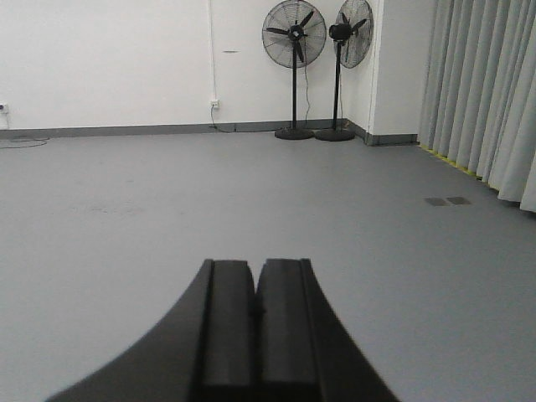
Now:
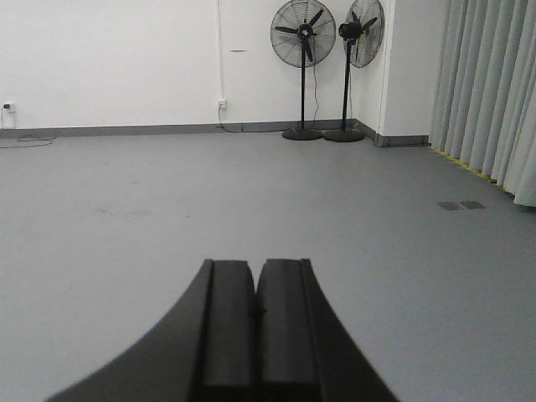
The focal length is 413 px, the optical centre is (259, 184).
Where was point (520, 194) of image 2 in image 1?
[504, 190]
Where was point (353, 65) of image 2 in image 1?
[343, 66]
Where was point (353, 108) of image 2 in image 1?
[343, 108]
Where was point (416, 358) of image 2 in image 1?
[402, 345]
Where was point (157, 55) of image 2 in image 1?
[150, 56]
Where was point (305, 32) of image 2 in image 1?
[296, 33]
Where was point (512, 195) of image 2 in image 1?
[497, 191]
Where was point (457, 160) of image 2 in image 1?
[445, 158]
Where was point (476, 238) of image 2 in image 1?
[462, 232]
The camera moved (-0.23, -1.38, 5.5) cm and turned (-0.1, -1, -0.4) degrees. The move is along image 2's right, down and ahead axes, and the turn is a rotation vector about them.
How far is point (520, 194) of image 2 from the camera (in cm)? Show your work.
In image 1: (504, 190)
Lens distortion: small
With the camera's turn undone = (504, 190) rotated by (0.1, 1, 0.4) degrees = (514, 191)
Disparity in x = 514 - 520 = -6 px, too small to triangulate
Depth by eye ≈ 227.6 cm
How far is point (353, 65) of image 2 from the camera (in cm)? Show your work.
In image 1: (343, 66)
Lens distortion: small
With the camera's turn undone = (343, 66) rotated by (0.1, 1, 0.4) degrees = (351, 65)
Disparity in x = 351 - 353 = -2 px, too small to triangulate
Depth by eye ≈ 392.0 cm
